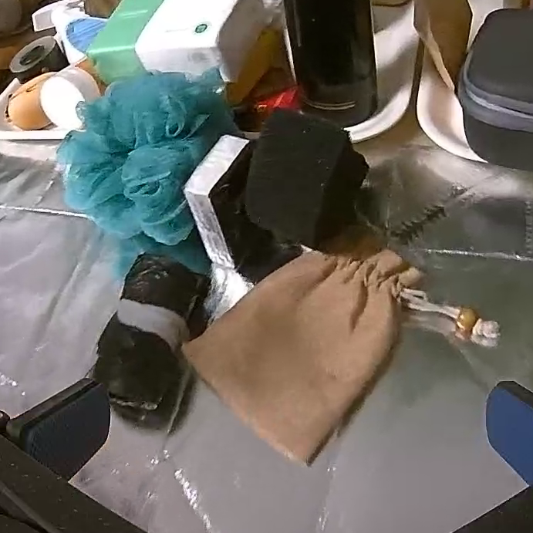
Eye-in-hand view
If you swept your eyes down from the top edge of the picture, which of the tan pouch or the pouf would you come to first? The pouf
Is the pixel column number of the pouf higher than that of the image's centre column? No
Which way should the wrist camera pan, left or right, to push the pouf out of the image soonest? Right
